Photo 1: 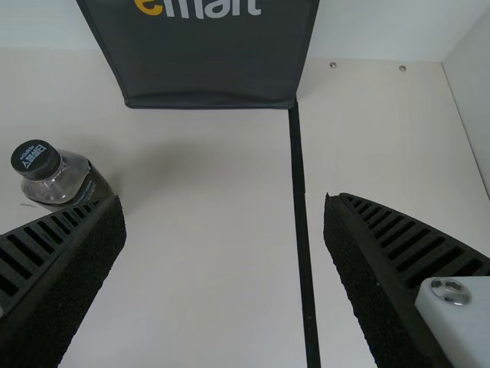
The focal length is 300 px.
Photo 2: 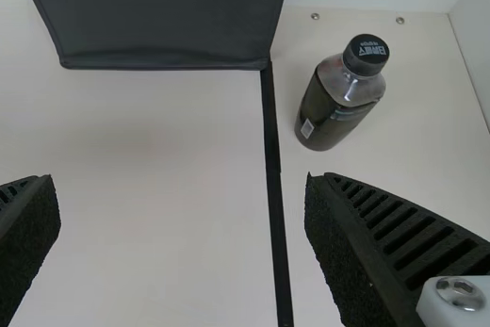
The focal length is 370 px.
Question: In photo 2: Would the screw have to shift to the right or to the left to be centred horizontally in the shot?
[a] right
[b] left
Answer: b

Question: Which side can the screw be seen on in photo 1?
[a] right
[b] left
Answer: a

